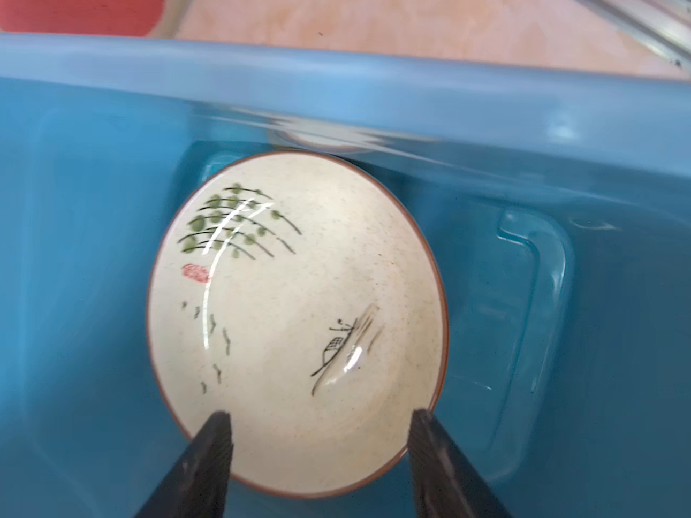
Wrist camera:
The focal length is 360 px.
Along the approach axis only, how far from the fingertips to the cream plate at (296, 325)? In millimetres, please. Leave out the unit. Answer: 110
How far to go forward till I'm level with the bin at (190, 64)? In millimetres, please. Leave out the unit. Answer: 44
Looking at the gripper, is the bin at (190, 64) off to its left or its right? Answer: left
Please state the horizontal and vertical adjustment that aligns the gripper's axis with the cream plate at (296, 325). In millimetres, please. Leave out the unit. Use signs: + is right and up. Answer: (-12, -63)
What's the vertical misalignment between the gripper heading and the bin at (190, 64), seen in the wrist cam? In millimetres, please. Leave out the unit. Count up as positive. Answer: 80
